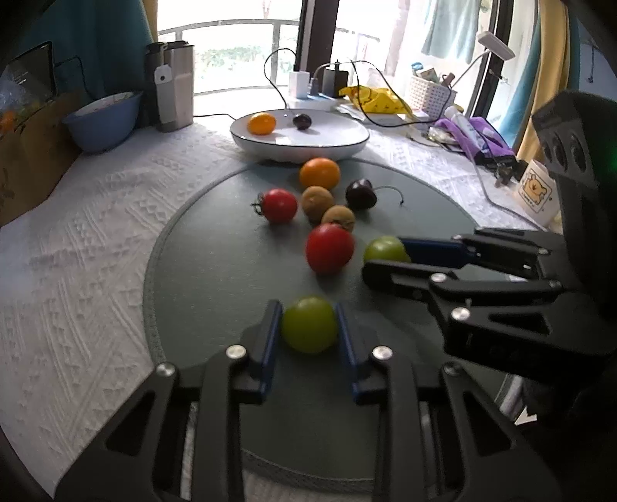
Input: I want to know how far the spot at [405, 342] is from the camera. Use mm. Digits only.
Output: 125
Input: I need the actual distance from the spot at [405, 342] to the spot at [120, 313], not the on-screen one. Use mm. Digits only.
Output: 183
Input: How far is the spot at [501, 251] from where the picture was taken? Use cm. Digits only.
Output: 10.9
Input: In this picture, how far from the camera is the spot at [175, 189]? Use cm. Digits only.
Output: 20.8
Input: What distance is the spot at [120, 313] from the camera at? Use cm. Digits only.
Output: 11.6
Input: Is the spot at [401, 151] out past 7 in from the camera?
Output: yep
